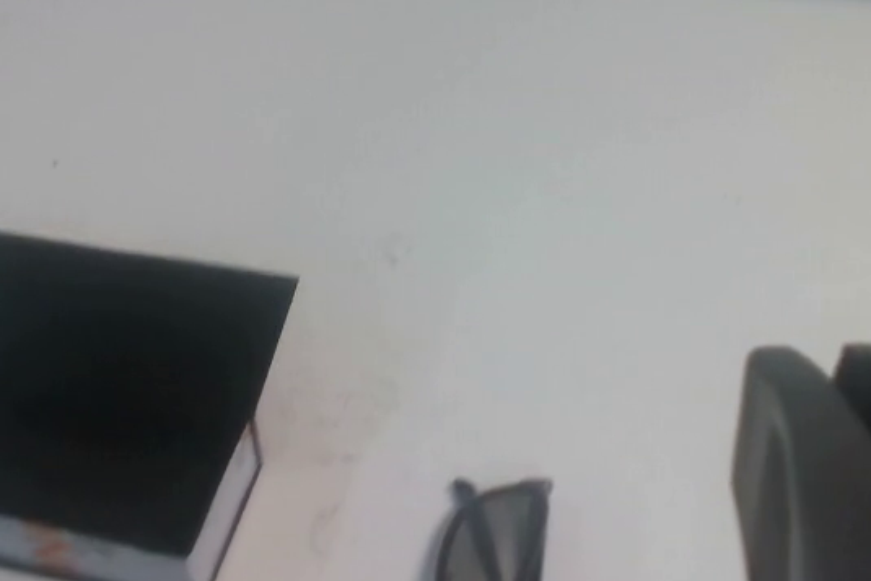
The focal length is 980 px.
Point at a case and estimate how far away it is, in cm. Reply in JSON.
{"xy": [98, 383], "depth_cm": 42.9}
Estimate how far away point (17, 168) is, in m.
0.603
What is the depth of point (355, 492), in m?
0.443
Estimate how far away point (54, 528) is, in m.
0.386
